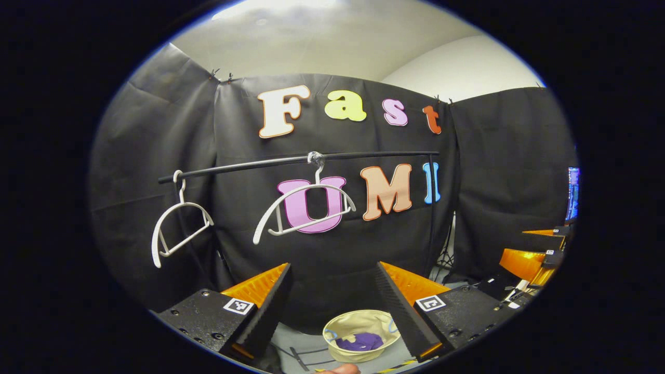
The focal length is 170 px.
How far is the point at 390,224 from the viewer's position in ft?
2.686

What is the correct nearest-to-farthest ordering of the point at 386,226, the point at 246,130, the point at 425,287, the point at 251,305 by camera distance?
the point at 251,305, the point at 425,287, the point at 246,130, the point at 386,226

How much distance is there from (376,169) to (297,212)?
43.2 cm

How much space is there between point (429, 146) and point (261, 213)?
3.469ft

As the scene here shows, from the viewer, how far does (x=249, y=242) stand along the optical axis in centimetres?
65.2

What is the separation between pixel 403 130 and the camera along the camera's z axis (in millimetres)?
860

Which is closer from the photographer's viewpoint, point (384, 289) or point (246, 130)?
point (384, 289)

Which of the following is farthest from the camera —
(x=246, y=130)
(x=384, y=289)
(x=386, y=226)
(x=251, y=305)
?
(x=386, y=226)

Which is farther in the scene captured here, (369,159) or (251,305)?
(369,159)

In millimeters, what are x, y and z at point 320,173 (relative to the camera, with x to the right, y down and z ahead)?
(-49, -75, 722)

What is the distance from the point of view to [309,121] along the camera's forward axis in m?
0.726

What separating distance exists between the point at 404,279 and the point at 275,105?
34.08 inches

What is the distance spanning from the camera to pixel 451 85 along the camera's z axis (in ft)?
3.328

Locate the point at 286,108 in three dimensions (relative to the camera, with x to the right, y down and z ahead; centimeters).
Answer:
(-22.0, -44.0, 69.8)

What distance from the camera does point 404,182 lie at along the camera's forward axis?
81.0cm

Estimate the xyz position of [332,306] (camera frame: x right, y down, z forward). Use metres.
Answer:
(0.002, 0.798, 0.761)

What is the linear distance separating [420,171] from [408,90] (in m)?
0.697

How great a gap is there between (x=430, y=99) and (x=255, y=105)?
122.5 centimetres

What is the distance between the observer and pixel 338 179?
2.367 feet

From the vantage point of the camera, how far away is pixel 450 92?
1.052 m

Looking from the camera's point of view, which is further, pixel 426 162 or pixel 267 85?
pixel 426 162

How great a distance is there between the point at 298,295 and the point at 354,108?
1.172 meters

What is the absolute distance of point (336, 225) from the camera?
0.747m
